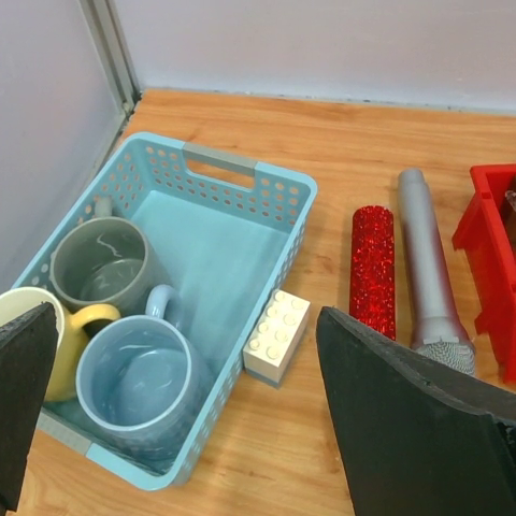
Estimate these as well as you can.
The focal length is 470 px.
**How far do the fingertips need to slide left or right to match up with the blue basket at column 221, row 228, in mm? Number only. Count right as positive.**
34

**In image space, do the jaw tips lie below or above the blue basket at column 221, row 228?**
below

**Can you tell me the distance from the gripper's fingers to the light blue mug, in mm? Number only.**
295

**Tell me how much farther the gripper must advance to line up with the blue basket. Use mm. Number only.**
271

